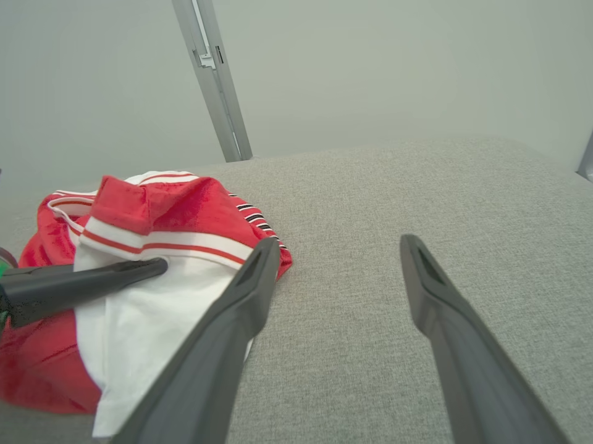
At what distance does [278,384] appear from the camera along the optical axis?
0.185 meters

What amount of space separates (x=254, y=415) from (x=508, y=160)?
394mm

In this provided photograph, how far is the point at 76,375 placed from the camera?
0.183 metres

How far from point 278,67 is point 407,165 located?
461mm

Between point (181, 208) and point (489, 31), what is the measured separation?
2.529 feet

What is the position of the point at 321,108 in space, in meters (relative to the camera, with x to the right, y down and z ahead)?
(0.062, -0.277, 0.743)

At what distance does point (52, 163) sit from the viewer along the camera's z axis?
2.739 ft

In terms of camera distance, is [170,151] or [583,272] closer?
[583,272]

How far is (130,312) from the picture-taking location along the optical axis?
18.8cm

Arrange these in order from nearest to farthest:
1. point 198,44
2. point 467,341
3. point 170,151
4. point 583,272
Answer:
point 467,341 → point 583,272 → point 198,44 → point 170,151

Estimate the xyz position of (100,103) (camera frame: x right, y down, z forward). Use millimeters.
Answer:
(-455, -276, 745)

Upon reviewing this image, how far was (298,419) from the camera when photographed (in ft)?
0.557

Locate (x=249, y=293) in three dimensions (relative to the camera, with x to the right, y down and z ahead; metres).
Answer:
(-0.012, 0.019, 0.082)

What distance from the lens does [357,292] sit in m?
0.225

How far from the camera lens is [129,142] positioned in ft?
2.620

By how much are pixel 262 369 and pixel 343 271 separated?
93mm

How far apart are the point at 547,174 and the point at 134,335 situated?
42.7 centimetres

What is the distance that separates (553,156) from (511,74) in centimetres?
29.7

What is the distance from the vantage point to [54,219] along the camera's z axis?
301mm

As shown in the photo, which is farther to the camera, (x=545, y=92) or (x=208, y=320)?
(x=545, y=92)

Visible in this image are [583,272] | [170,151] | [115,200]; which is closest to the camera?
[115,200]

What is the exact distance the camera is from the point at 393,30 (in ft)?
2.094

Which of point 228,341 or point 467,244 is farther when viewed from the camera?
point 467,244
